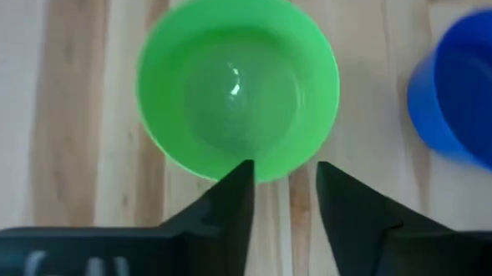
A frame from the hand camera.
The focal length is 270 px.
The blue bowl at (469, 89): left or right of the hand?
Hmm, right.
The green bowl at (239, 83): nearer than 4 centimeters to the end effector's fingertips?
No.
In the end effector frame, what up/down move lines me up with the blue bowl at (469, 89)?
It's 1.1 centimeters up.
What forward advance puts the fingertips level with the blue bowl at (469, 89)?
About 12.1 centimeters.
